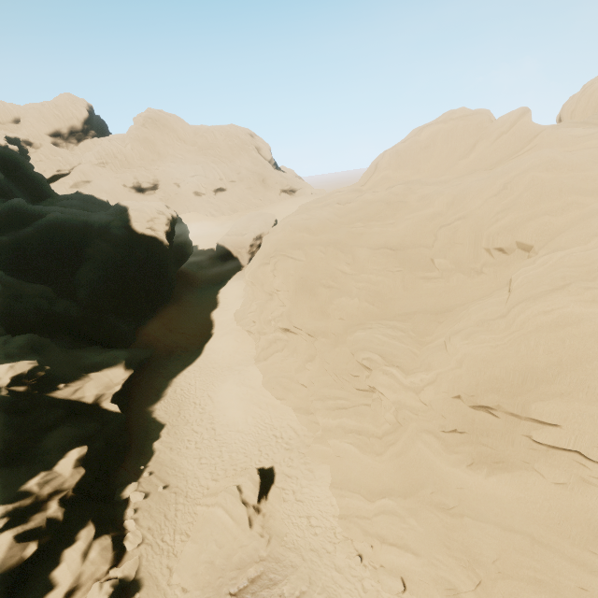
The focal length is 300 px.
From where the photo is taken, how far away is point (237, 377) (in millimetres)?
22844

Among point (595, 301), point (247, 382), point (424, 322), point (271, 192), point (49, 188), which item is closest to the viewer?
point (595, 301)

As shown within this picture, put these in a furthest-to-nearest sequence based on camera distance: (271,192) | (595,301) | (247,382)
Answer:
(271,192) → (247,382) → (595,301)

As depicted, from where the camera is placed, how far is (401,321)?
1524 centimetres

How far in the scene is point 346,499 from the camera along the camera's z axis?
13523 mm

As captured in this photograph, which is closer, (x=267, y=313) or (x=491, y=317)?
(x=491, y=317)

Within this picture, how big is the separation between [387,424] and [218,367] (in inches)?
612

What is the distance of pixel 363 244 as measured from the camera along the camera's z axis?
58.4 feet

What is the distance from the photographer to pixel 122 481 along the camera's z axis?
16.1 metres

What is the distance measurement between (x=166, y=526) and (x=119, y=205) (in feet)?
112

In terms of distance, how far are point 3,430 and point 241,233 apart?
1400 inches

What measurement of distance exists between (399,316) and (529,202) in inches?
286

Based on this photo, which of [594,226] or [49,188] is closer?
[594,226]

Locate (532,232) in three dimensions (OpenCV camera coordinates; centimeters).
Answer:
(939, -269, 1205)

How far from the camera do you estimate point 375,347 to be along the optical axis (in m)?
14.4

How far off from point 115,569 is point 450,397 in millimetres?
15212

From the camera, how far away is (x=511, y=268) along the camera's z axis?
13039 millimetres

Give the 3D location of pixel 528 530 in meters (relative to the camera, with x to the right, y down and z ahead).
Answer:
(7.54, 7.60, 9.83)

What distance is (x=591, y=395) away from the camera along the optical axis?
8.23 metres

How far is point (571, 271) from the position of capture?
31.7 feet

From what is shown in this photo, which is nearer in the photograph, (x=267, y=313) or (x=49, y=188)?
(x=267, y=313)

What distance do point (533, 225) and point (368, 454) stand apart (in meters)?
12.2

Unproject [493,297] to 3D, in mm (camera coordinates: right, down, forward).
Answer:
(7758, -56, 11906)
